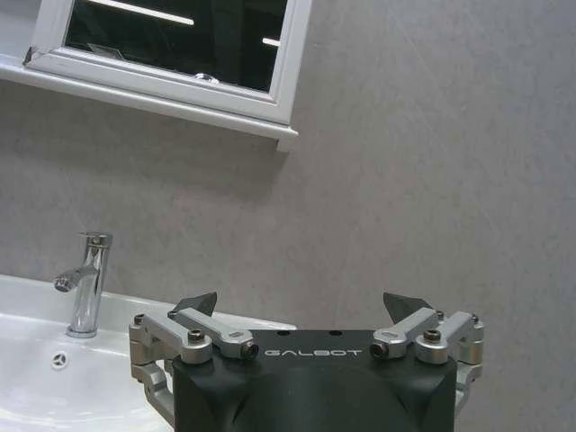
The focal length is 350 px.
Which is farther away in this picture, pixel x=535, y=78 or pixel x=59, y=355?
pixel x=535, y=78
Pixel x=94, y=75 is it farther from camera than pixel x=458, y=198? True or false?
False.
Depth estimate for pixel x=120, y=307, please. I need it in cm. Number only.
69
